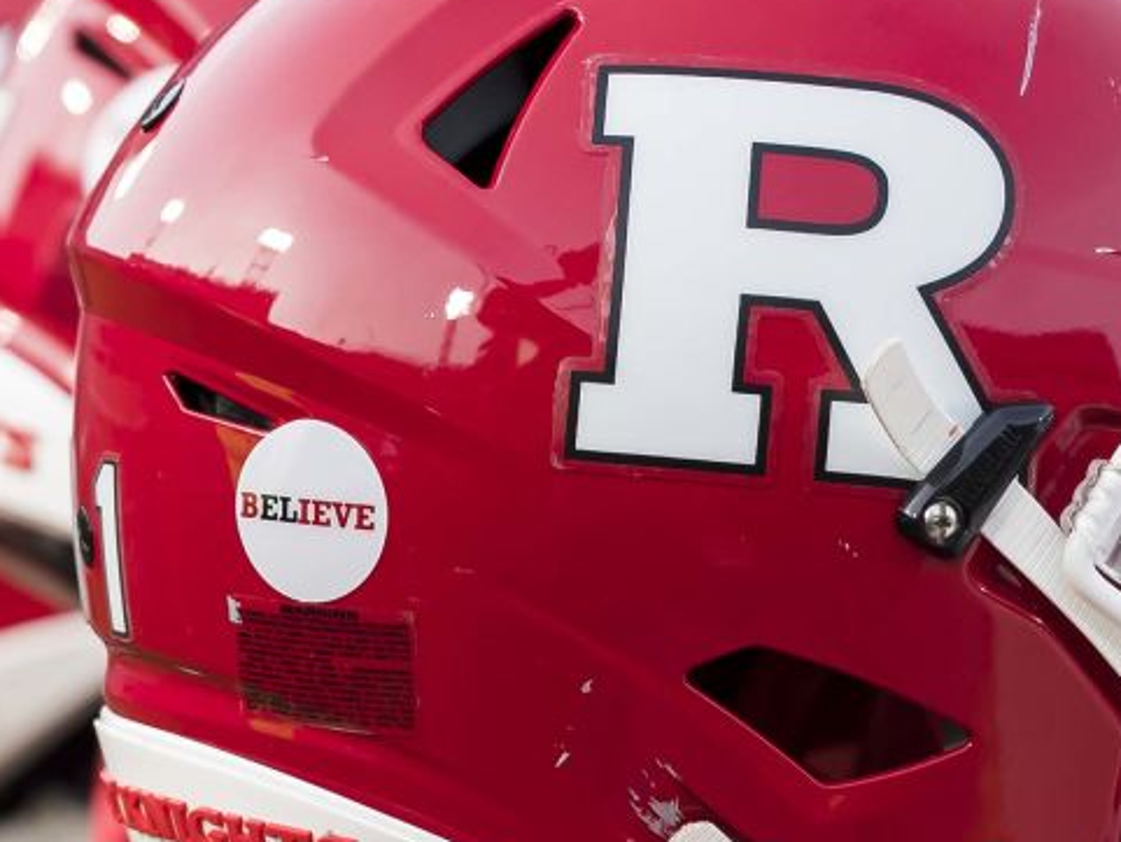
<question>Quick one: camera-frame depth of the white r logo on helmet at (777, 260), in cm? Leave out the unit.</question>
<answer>94.9</answer>
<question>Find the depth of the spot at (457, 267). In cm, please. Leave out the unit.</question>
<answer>96.8</answer>
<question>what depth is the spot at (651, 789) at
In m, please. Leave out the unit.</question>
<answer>0.984</answer>
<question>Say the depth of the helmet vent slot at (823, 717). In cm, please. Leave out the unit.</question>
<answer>100.6</answer>
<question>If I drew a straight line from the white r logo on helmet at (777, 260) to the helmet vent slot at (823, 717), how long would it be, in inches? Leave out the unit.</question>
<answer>4.4</answer>
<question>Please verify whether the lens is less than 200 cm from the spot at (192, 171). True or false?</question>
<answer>true</answer>
